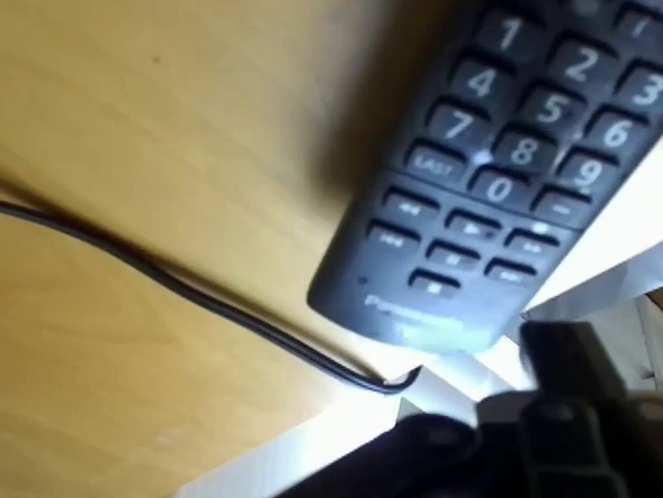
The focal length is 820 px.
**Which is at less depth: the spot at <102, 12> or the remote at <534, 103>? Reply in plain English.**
Pretty sure it's the remote at <534, 103>.

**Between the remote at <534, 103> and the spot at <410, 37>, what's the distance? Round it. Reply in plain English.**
Somewhere around 3 cm.

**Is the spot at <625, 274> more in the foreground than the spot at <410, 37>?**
Nope.

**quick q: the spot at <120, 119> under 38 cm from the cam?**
Yep.

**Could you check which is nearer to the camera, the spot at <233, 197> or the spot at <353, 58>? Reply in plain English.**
The spot at <353, 58> is in front.

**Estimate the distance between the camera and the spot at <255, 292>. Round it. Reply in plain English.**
The spot at <255, 292> sits about 23 cm away.

